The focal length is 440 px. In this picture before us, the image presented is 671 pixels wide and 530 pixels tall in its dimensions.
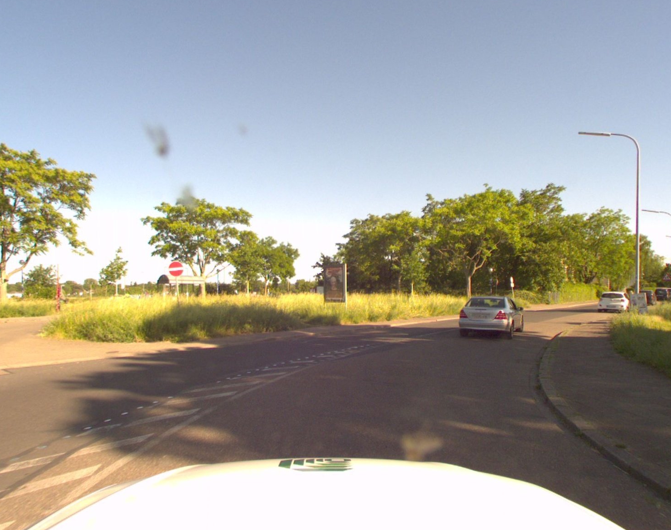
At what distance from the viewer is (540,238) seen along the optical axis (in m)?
49.6

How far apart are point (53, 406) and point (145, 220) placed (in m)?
41.4

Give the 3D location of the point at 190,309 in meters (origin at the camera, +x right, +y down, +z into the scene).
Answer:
(-5.79, 1.74, 17.16)

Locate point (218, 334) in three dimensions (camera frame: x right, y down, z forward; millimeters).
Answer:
(-4227, 2476, 15516)

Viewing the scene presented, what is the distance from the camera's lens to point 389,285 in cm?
5866

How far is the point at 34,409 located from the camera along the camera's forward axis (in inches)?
216

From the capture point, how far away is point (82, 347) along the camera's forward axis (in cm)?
1270

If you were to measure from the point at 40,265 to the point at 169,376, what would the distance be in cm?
8110

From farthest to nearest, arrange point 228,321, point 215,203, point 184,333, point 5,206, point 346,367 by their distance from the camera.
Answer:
point 215,203
point 5,206
point 228,321
point 184,333
point 346,367

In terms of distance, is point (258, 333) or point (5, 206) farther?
point (5, 206)

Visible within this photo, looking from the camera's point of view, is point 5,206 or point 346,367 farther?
point 5,206

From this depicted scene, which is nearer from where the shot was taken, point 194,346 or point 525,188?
point 194,346

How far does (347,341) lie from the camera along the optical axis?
1425cm

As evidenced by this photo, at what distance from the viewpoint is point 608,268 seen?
69970 mm

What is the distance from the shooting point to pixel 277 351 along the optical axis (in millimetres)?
11391

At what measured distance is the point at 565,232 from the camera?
164ft

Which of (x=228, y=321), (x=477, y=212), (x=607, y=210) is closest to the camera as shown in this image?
(x=228, y=321)

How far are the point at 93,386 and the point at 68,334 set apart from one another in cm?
1133

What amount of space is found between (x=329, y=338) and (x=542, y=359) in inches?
283

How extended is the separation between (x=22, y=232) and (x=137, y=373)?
29.8m

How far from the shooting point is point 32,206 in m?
28.1

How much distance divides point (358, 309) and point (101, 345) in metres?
12.7

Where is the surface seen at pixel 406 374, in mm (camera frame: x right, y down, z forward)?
(1324, 2071, 8413)
